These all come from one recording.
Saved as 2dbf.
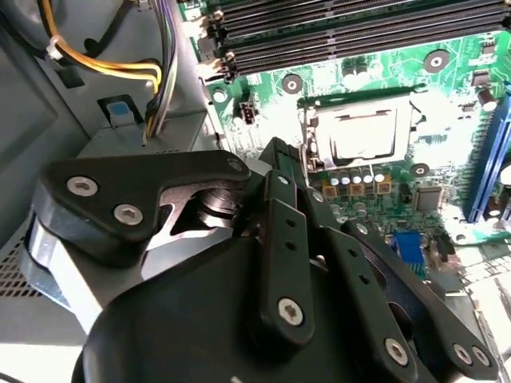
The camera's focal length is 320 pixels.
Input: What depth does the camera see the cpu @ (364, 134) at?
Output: Around 190 millimeters.
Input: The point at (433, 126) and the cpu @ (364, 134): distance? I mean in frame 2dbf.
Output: That's roughly 41 millimeters.
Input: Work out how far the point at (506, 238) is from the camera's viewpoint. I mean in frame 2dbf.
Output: Close to 250 millimeters.
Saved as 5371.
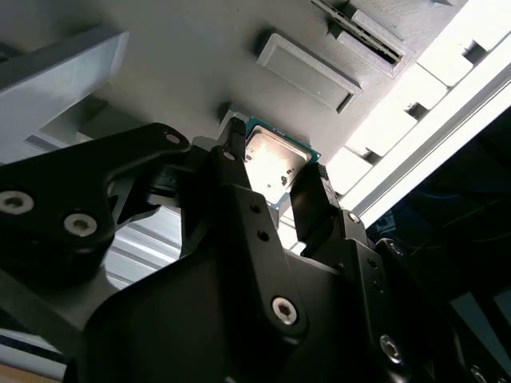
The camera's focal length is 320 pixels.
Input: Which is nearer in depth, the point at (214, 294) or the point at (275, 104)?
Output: The point at (214, 294) is closer to the camera.
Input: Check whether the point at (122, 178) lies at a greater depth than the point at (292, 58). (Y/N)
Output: N
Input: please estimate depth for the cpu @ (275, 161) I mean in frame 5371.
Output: 149 millimeters.
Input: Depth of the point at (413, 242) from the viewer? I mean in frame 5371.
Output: Maybe 1364 millimeters.
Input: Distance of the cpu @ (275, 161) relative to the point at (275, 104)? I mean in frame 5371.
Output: It's about 55 millimeters.
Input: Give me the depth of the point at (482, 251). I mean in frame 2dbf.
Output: 255 millimeters or so.
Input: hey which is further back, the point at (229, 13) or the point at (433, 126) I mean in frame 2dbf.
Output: The point at (433, 126) is more distant.
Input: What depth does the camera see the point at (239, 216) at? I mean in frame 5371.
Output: 83 millimeters or so.
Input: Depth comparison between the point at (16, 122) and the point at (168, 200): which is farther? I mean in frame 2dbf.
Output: The point at (16, 122) is deeper.
